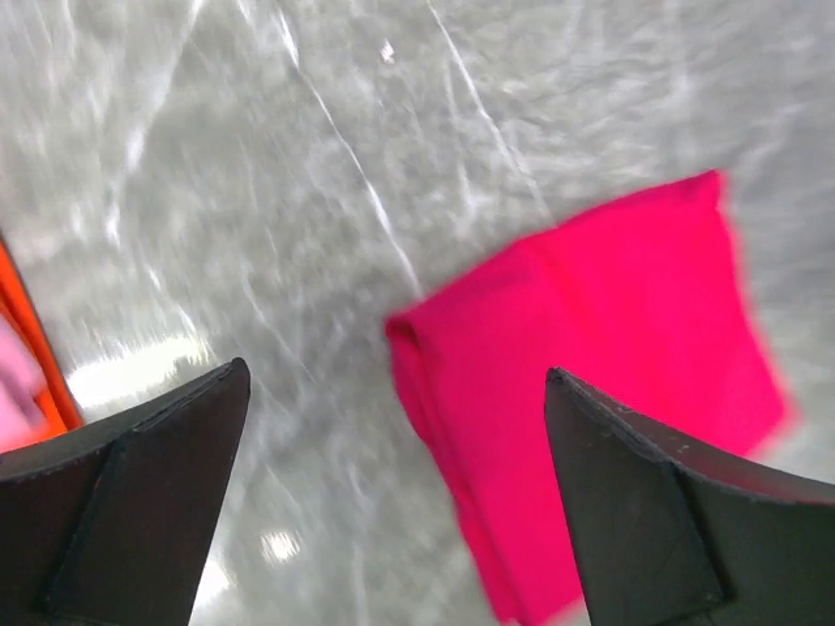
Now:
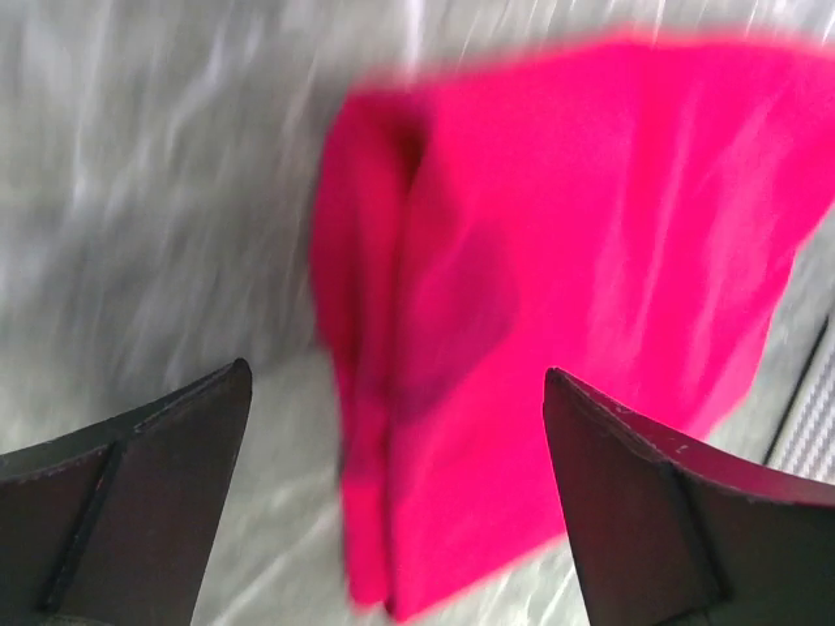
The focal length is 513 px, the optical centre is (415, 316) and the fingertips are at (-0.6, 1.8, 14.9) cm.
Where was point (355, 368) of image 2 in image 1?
[438, 446]
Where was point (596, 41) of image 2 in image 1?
[509, 244]
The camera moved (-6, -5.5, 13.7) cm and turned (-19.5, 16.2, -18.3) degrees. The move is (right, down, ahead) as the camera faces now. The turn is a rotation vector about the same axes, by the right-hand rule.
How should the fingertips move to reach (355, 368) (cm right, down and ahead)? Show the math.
In image 1: (438, 446)
Lens distortion: small
Corrected for the turn = (438, 446) rotated by (19.5, -16.2, 18.3) degrees = (278, 249)
Disparity in y = 249 − 368 = -119 px
Pixels from centre = 249 − 316 = -67 px
Depth = (focal length × move down − pixels from centre × move ahead) / disparity = (513 × (-5.5) − (-67) × 13.7) / (-119) = (-2821.5 − (-917.9)) / (-119) = -1903.6 / (-119) = 16.0 cm
Right of the camera = (x − centre x) × depth / focal length = (355 − 415) × 16.0 / 513 = -1.9 cm
Down from the camera = (y − centre y) × depth / focal length = (368 − 316) × 16.0 / 513 = 1.6 cm
Offset = (right, down, depth) − fingertips = (-1.9, 1.6, 16.0) − (-0.6, 1.8, 14.9) = (-1.3, -0.2, 1.1) cm
Is that point where the fingertips would close? maybe
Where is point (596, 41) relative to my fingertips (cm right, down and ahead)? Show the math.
In image 1: (509, 244)
Lens distortion: small
Corrected for the turn = (509, 244) rotated by (19.5, -16.2, 18.3) degrees = (415, 68)
Disparity in x = 415 − 596 = -181 px
Pixels from centre = 415 − 415 = 0 px
Depth = (focal length × move right − pixels from centre × move ahead) / disparity = (513 × (-6) − 0 × 13.7) / (-181) = (-3078 − 0) / (-181) = -3078 / (-181) = 17.0 cm
Right of the camera ≈ 6.1 cm
Down from the camera ≈ -9.3 cm
Offset = (right, down, depth) − fingertips = (6.1, -9.3, 17.0) − (-0.6, 1.8, 14.9) = (6.7, -11.1, 2.1) cm
Is that point where the fingertips would close? no
